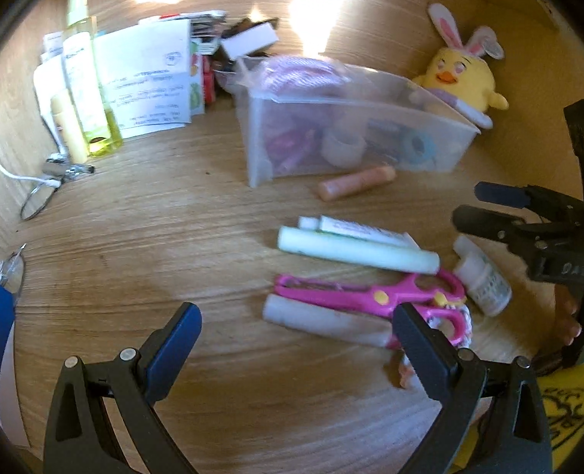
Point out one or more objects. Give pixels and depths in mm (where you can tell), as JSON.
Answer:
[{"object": "white tube", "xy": [358, 230], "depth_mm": 150}, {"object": "pale green tube", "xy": [358, 249], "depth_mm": 140}, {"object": "whitish stick", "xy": [324, 324], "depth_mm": 112}, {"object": "yellow bunny-eared plush chick", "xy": [462, 79], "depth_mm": 254}, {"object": "peach tube", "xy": [355, 182], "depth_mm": 187}, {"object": "clear plastic bin", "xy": [443, 123]}]

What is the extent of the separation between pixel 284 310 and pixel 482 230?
13.5 centimetres

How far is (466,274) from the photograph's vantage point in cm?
14.0

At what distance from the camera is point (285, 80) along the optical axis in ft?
0.41

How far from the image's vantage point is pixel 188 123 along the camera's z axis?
0.24m

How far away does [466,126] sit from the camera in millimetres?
181

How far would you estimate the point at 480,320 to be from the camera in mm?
129

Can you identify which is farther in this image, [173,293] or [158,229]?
[158,229]

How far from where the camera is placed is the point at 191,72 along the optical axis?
0.706 feet

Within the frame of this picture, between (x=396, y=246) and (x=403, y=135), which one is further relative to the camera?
(x=403, y=135)

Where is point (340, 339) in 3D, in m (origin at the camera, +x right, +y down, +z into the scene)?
(0.025, 0.054, 0.115)

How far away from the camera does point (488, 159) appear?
12.33 inches

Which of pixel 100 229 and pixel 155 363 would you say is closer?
pixel 155 363

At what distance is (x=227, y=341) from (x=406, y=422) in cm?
11.2

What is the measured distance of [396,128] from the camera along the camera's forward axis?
0.17m

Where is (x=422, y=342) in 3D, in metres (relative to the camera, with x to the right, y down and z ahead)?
(0.049, 0.040, 0.073)

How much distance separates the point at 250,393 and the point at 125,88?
304mm

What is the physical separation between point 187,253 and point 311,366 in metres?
0.10
